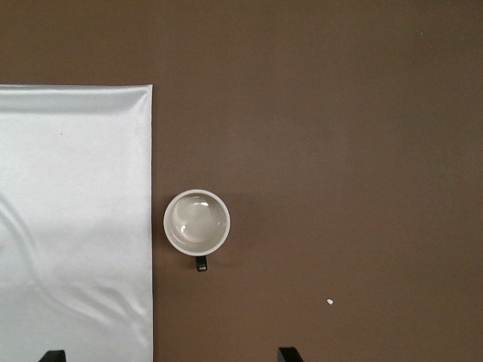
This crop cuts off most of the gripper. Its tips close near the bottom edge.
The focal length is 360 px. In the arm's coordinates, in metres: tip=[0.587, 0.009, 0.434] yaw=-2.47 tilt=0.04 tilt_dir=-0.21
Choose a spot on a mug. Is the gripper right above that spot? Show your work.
Mug: at (197, 223)
Where the gripper would land: (194, 237)
Error right in the image ≈ 0.004 m
Error up in the image ≈ 0.023 m
Image right, in the arm's axes = (cos(yaw), sin(yaw)) = (cos(-2.47), sin(-2.47)) = (-0.783, -0.622)
Image up, in the arm's axes = (-sin(yaw), cos(yaw)) = (0.622, -0.783)
Move = error right * image right + error up * image up = 0.004 * (-0.783, -0.622) + 0.023 * (0.622, -0.783) = (0.011, -0.020) m
Goal = tip + move = (0.587, 0.009) + (0.011, -0.020) = (0.598, -0.011) m
Length of the move = sqrt(0.011^2 + (-0.020)^2) = 0.023 m
Lined up (within 0.02 m)? 0.023 >= 0.02, so no
